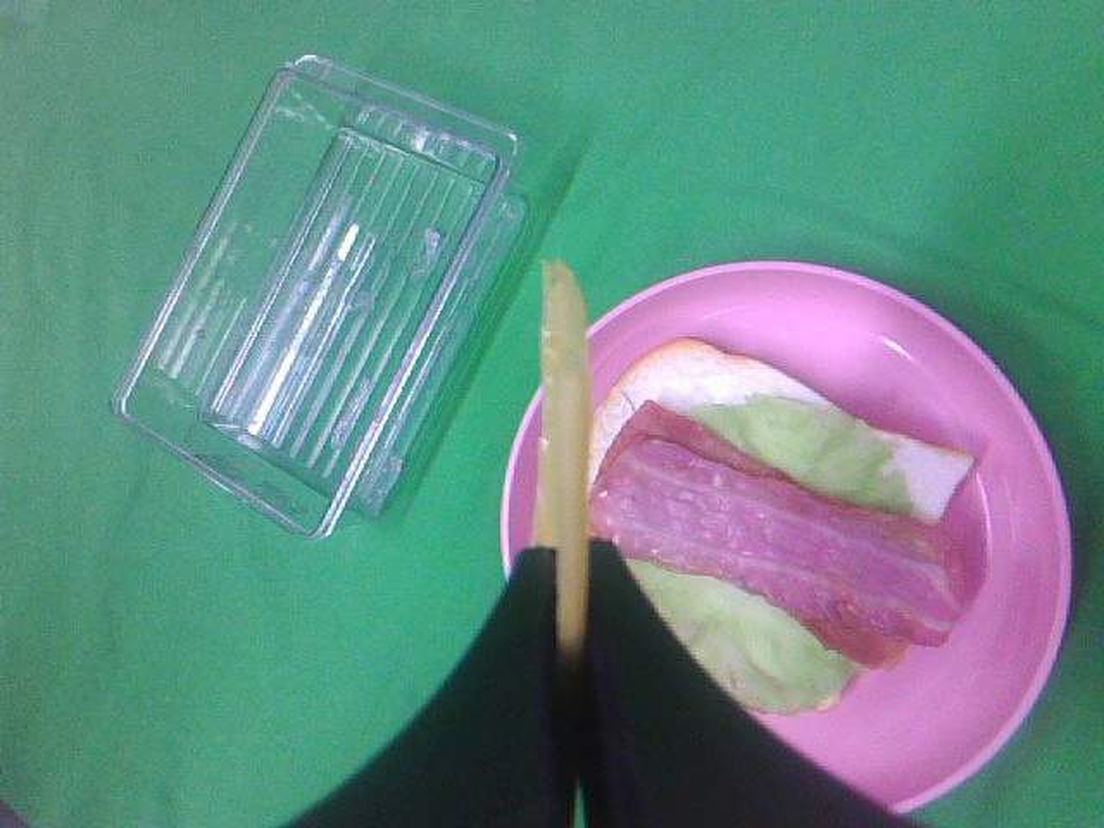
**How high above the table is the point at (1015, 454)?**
~2.2 centimeters

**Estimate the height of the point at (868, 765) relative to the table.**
~1.9 centimeters

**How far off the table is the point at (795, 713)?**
~2.9 centimeters

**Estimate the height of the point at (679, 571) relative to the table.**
~2.9 centimeters

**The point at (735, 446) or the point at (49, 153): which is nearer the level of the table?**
The point at (49, 153)

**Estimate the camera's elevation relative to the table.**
~36.9 centimeters

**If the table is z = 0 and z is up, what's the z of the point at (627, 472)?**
~3.5 centimeters

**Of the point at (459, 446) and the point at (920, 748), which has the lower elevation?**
The point at (459, 446)

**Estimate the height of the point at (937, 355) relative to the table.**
~1.9 centimeters

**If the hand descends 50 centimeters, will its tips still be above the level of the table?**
No

